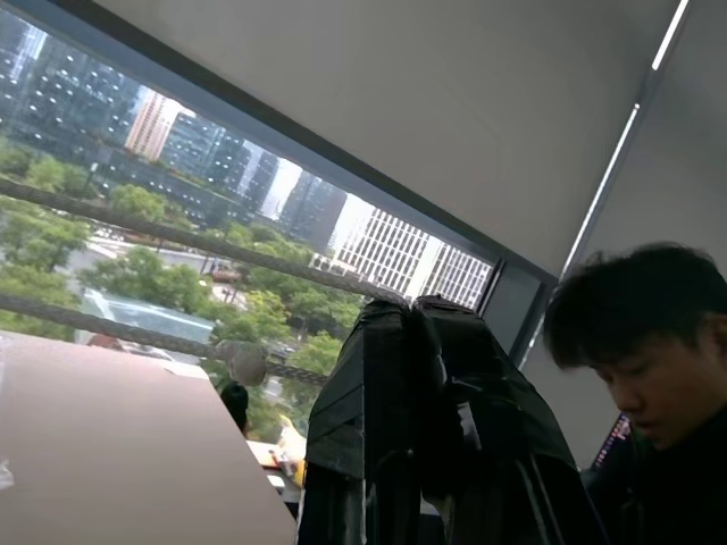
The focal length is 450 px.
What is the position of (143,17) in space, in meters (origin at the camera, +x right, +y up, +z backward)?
(-0.347, 0.422, -0.720)

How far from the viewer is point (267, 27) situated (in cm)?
80.7

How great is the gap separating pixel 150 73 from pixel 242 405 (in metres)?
0.63

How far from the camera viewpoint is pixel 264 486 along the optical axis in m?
0.49

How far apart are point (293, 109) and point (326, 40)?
0.15 m

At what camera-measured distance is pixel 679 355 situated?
1.551ft

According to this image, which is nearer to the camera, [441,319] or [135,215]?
[441,319]

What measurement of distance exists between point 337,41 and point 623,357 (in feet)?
2.42

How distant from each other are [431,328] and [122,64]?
908 millimetres

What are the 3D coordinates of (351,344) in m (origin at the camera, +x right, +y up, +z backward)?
(-0.001, -0.011, -0.075)

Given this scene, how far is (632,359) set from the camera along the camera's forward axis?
0.49m

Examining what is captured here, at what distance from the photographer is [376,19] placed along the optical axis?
0.88m

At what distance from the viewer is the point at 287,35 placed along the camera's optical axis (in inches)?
32.46

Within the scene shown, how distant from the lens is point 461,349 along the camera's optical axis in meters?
0.07

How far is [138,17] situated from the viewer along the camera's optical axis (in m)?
0.72

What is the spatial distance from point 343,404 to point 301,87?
0.89 meters

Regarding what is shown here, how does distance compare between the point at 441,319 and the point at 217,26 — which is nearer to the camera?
the point at 441,319

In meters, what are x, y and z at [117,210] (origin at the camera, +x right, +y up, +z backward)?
(-0.466, 0.129, -0.869)

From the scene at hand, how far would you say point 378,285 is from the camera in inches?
44.94
